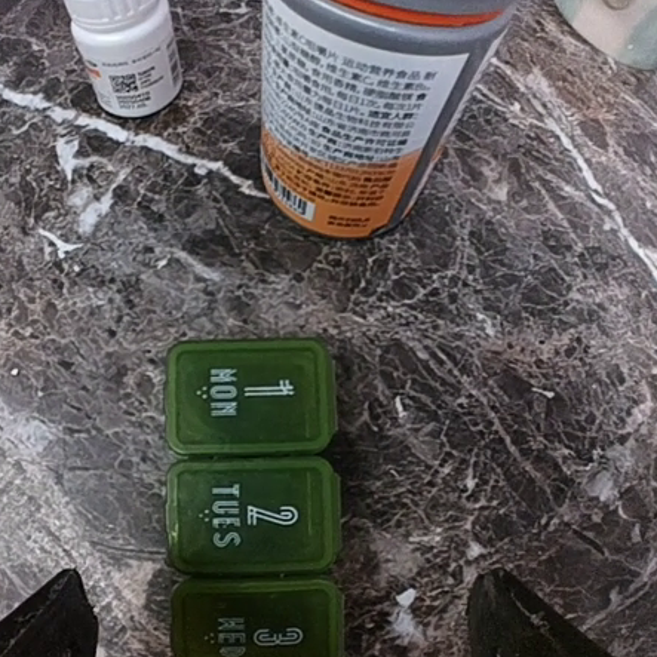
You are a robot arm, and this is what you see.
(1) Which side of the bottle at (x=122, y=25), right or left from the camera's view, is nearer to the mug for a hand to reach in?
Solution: Right
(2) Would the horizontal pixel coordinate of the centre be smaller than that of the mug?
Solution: Yes
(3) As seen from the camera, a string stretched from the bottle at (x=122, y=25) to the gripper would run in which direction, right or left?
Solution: Right
